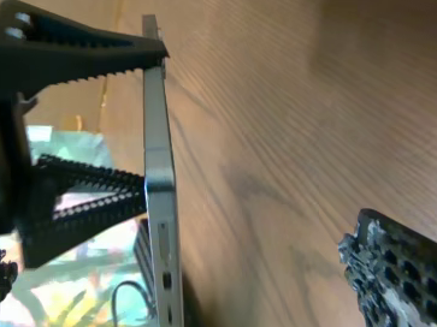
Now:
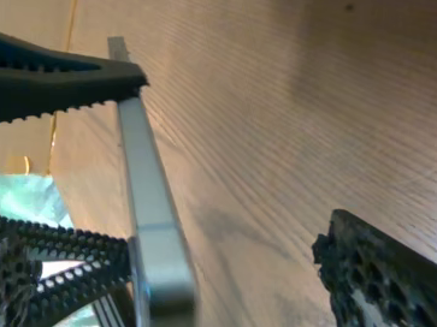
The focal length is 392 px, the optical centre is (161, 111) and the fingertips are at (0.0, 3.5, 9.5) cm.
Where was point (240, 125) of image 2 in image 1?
[268, 95]
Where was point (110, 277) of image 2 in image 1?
[138, 203]
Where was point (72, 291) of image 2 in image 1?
[110, 212]
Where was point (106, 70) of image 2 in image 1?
[136, 46]
